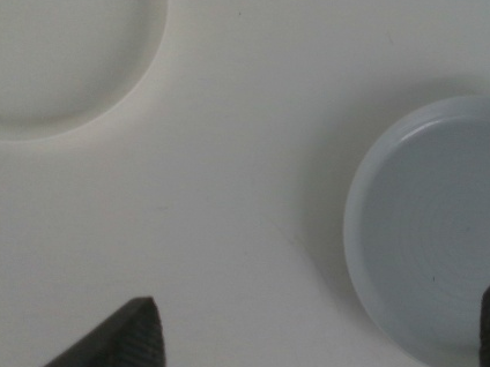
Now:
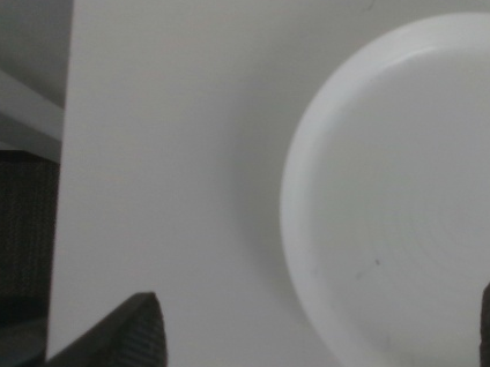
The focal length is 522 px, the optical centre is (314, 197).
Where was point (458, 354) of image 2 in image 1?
[30, 114]
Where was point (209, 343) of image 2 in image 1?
out of view
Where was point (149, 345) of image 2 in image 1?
on the gripper
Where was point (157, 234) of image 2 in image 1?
out of view
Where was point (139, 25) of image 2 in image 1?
out of view
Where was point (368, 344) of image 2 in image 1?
out of view
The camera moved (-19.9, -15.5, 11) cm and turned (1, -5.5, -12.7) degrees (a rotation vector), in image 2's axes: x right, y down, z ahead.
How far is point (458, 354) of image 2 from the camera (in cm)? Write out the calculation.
In image 1: (30, 114)
Lens distortion: small
Without the rotation = (30, 114) rotated by (-1, 5.5, 12.7) degrees = (115, 75)
Shift in x = 115 − 458 = -343 px
Pixels from centre = 115 − 314 = -199 px
Depth = (focal length × move right − pixels from centre × move ahead) / shift = (522 × (-19.9) − (-199) × 11) / (-343) = (-10387.8 − (-2189)) / (-343) = -8198.8 / (-343) = 23.9 cm
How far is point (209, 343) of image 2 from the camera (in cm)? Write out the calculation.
In image 1: out of view, so can't triangulate
Depth by eye ≈ 24.2 cm
